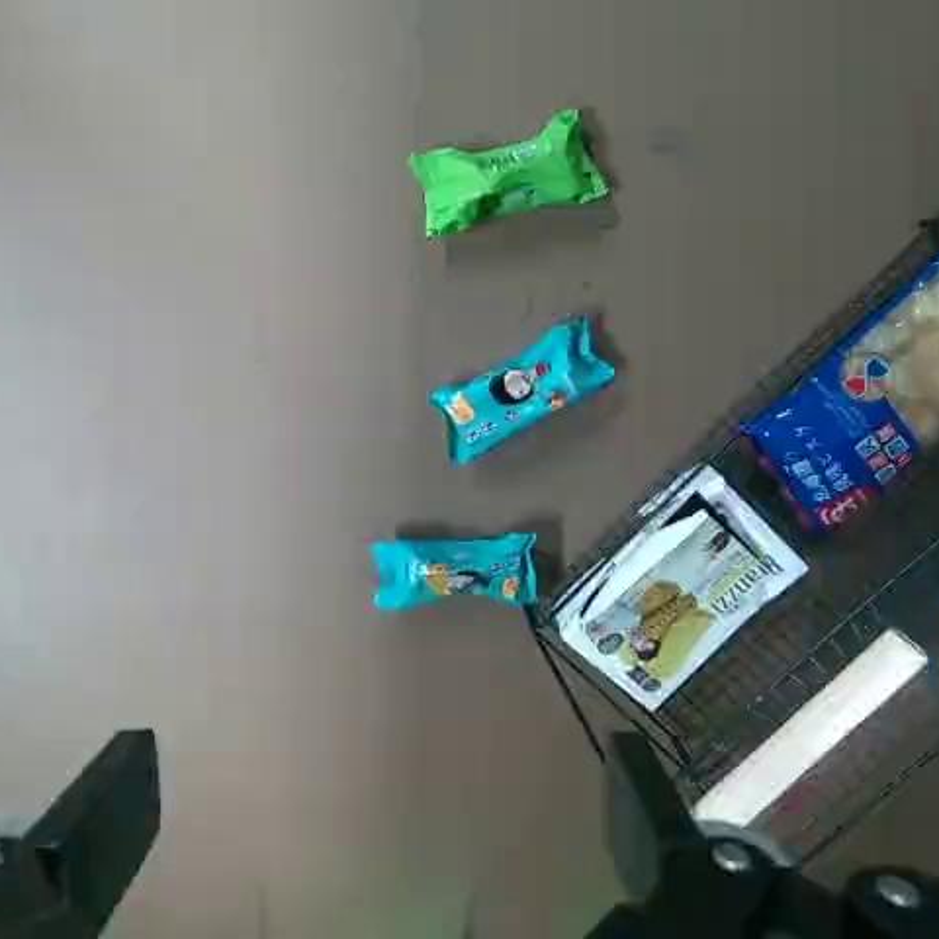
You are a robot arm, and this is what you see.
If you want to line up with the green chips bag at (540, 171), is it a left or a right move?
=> Right.
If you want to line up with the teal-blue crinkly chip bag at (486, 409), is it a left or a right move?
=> Right.
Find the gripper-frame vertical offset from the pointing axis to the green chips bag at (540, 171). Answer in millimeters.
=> Up by 212 millimeters.
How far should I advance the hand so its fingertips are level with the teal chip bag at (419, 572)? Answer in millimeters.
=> Roughly 389 millimeters.
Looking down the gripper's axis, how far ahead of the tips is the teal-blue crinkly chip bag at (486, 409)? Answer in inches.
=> Roughly 15.1 inches.
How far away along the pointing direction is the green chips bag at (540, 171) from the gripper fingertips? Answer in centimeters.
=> Roughly 36.8 centimeters.
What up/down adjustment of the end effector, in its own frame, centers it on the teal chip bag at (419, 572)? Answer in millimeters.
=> Down by 63 millimeters.
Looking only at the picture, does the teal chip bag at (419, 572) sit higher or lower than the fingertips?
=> Higher.
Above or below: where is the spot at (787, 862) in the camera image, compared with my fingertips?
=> Below.
